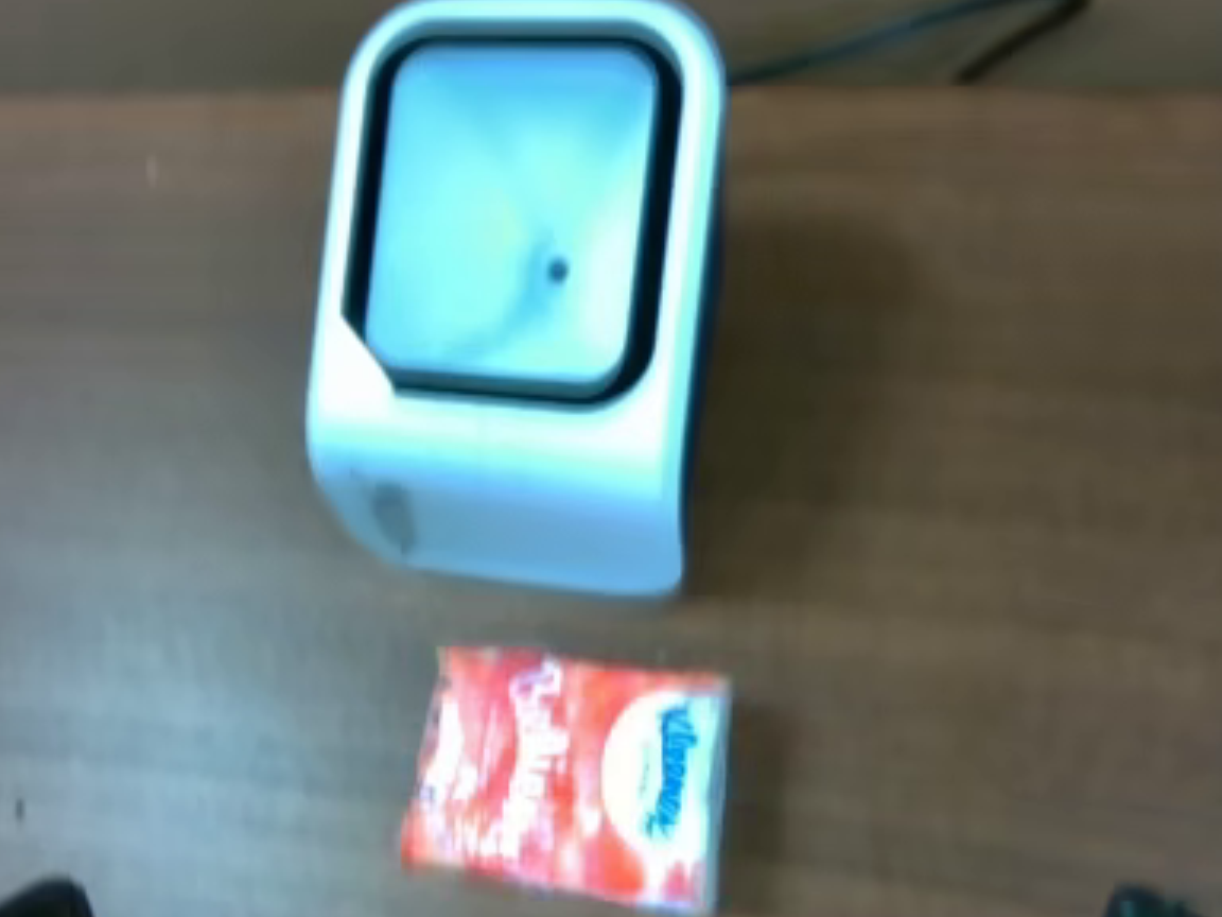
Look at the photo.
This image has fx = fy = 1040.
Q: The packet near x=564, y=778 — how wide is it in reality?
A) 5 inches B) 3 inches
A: B)
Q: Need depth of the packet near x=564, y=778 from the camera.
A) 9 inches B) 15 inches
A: A)
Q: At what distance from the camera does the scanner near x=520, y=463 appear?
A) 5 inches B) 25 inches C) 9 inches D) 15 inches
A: C)
